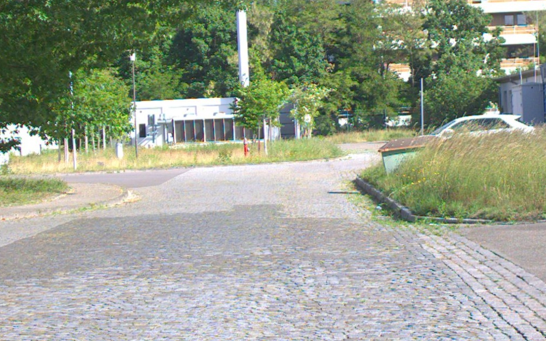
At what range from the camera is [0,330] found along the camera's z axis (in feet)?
47.0

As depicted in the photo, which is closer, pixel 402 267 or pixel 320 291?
pixel 320 291

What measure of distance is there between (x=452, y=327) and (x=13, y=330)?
11.0 ft

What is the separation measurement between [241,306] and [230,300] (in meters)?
0.53

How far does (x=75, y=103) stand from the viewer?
5133 centimetres

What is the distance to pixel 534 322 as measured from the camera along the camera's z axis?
14160mm

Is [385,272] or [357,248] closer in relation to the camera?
[385,272]

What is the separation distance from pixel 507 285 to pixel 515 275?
4.21 ft

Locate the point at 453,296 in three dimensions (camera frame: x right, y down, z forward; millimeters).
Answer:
(1576, 1100, 16318)

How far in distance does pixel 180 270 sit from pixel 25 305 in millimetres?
4155

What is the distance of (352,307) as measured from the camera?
50.8ft

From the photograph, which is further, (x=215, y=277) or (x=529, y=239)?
(x=529, y=239)

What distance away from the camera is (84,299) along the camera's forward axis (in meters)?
16.8

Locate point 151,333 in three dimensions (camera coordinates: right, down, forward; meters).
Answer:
(-0.90, 1.21, 13.87)

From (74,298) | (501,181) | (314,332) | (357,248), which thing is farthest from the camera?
(501,181)

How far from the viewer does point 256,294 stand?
16834mm

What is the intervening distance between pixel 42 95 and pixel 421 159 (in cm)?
1120

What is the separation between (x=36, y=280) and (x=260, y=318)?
4922 mm

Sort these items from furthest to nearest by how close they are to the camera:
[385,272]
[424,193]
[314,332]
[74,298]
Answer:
1. [424,193]
2. [385,272]
3. [74,298]
4. [314,332]

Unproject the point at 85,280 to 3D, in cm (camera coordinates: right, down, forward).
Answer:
(-194, 113, 1922)

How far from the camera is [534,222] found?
2726 centimetres

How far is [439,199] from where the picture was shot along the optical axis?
102 feet

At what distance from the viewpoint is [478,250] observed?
22600 mm
